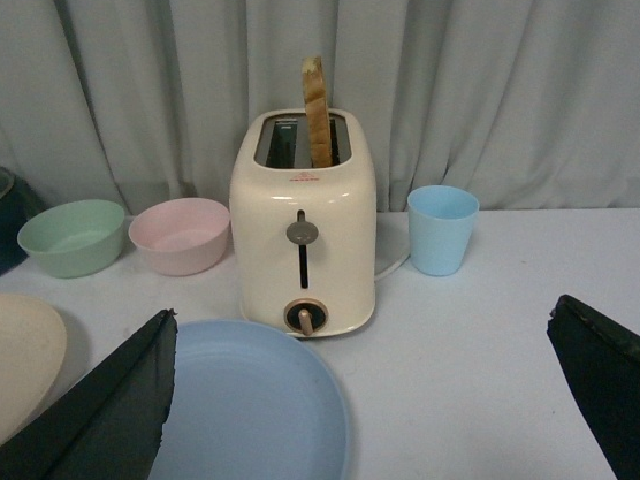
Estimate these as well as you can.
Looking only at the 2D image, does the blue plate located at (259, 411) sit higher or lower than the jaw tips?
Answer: In the 2D image, the blue plate located at (259, 411) appears lower than the jaw tips.
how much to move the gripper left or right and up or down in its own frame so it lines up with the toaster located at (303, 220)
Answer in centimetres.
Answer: It's 1.2 centimetres to the left and 12.0 centimetres down in the gripper's frame.
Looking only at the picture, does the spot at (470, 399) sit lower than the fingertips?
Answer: Yes.
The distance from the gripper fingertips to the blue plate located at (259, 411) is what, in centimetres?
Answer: roughly 30.9 centimetres
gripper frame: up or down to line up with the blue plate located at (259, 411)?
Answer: Move down.
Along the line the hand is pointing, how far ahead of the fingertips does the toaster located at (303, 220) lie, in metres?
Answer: 0.235 metres ahead.
